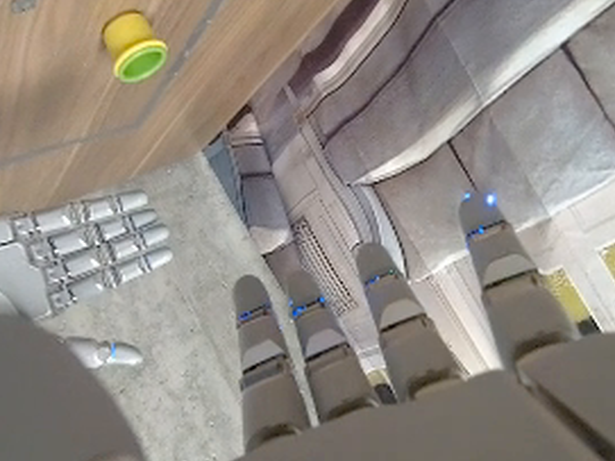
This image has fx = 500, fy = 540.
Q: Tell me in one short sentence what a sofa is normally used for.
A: A sofa is normally used for sitting or lounging on.
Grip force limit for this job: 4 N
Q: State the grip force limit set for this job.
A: 4 N
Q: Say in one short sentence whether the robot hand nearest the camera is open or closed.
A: The hand is open, with its fingers extended and spread apart.
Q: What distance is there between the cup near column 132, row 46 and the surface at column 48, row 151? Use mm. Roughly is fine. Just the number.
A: 221
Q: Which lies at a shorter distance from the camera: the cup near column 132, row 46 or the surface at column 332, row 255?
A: cup near column 132, row 46
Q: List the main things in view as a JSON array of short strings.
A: ["yellow and green cup-like object", "wooden surface", "robot hand in the foreground", "second robot hand", "grey cushioned seating", "grey floor"]
